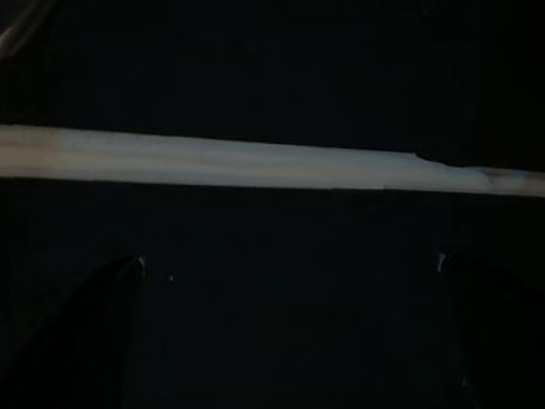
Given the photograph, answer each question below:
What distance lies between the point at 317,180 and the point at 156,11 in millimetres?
177

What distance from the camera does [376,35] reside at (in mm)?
349

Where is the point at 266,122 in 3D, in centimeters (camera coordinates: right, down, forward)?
(-0.4, -5.9, 36.3)

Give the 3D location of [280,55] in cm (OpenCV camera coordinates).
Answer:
(0.5, -10.0, 33.8)

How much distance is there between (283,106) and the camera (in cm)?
35.9

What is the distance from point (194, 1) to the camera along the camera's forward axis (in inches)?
12.07

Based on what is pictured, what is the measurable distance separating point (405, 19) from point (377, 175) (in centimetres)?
12.4

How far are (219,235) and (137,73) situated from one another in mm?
147

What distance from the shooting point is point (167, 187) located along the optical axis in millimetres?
374

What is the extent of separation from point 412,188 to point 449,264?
1.094ft

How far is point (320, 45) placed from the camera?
13.45 inches

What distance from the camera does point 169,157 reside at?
0.359 meters

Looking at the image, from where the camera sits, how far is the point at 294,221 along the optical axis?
16.58 inches

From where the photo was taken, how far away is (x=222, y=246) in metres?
0.414

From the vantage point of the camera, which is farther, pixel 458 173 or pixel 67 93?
pixel 458 173
